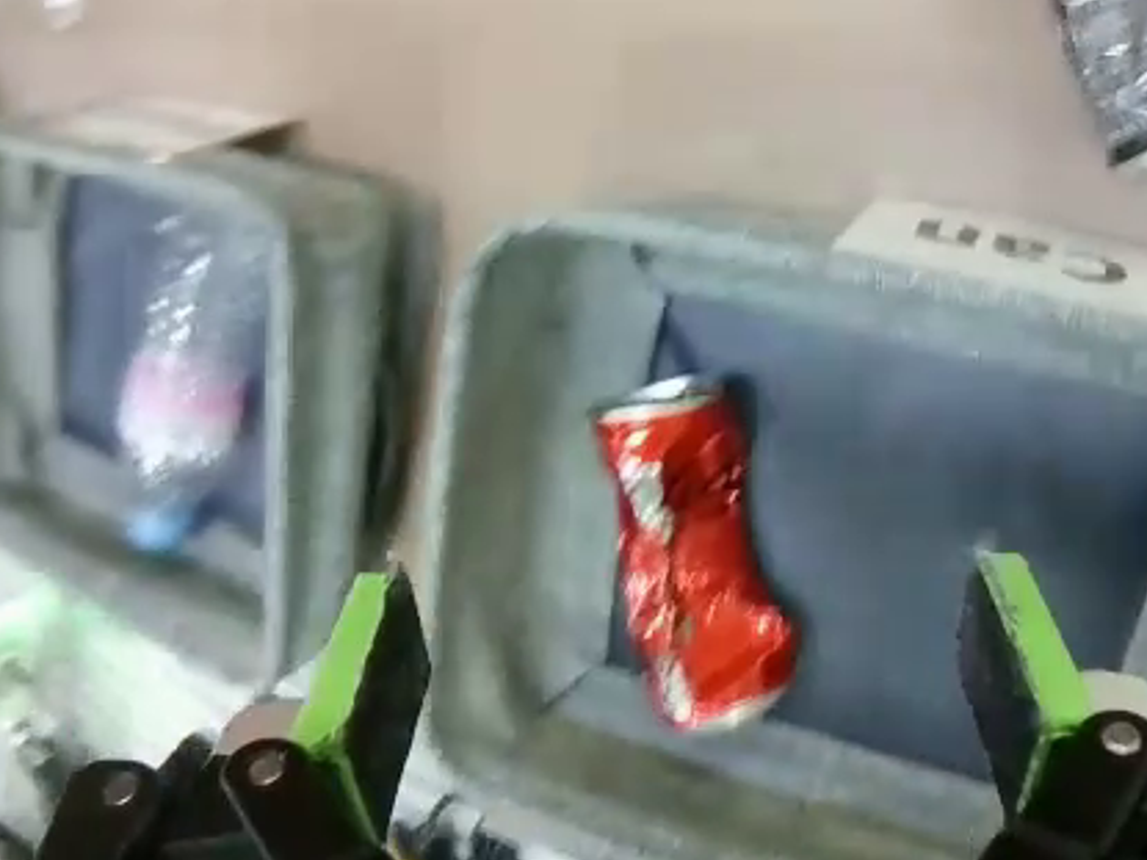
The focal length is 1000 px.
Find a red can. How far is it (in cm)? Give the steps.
Position in the image: (714, 640)
Edges: (648, 385), (735, 722)
Size in pixels = √((735 − 648)² + (722 − 385)²) = 348 px
Physical size ≈ 12.7 cm
Depth = focal length × physical size / size in pixels = 1000 × 12.7 / 348 = 36.5 cm
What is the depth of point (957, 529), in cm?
34.9
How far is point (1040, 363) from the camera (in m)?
0.329
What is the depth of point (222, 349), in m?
0.459
